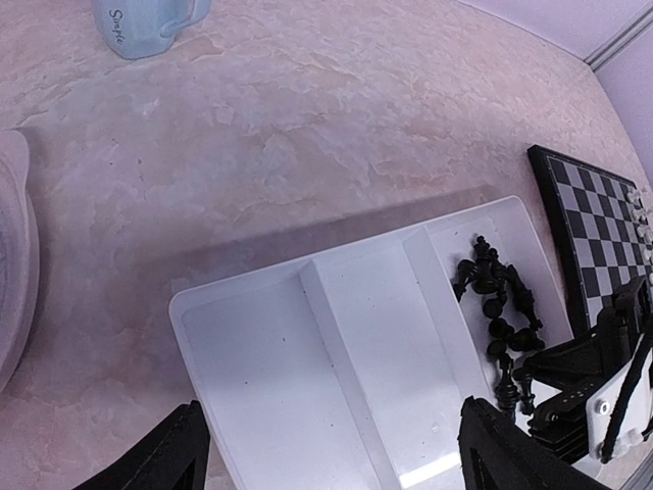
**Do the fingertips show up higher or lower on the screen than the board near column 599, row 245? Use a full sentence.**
The fingertips are lower in the image.

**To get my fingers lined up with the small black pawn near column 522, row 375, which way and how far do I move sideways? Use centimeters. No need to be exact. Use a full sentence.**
Measured sideways from the fingers, the position of the small black pawn near column 522, row 375 is 15 centimeters right.

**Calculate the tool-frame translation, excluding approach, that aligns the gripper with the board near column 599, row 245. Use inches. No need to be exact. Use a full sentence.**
The in-plane displacement from the gripper axis to the board near column 599, row 245 amounts to 12 inches right and 2 inches down.

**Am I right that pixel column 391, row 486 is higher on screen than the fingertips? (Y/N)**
N.

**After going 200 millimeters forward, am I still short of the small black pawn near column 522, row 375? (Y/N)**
N

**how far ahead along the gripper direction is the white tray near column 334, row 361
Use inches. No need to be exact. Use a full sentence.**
The white tray near column 334, row 361 lies ahead of the gripper tips, along the gripper axis, by 4 inches.

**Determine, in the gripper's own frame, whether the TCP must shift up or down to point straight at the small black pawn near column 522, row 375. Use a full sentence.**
To aim directly at the small black pawn near column 522, row 375, the end effector must shift, in its own frame, down.

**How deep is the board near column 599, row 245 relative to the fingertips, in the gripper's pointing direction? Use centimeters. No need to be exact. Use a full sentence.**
Along the gripper's pointing direction, the board near column 599, row 245 lies ahead of the fingertips by 23 centimeters.

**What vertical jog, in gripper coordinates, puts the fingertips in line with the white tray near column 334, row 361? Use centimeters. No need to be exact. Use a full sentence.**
The TCP, moving up or down in the tool frame to center on the white tray near column 334, row 361, needs to go 7 centimeters down.

